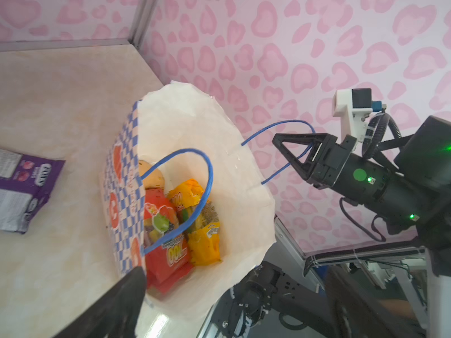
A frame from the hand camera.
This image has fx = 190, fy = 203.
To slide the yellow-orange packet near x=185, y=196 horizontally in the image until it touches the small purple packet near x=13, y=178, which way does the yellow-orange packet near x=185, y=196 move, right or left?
left
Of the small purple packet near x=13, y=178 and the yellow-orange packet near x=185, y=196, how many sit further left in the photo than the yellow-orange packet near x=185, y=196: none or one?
one
